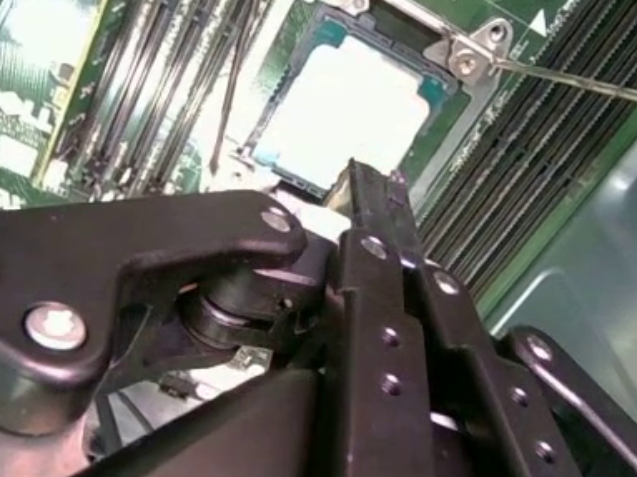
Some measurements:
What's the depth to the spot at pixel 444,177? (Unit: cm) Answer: Close to 23.2 cm.
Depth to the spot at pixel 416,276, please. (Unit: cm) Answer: Maybe 12.3 cm.
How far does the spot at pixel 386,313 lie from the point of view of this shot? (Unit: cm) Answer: 10.0 cm.
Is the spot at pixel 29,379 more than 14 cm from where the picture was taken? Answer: no
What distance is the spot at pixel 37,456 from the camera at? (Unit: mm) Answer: 67 mm.
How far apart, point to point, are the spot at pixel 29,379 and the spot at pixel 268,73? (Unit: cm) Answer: I get 16.4 cm.
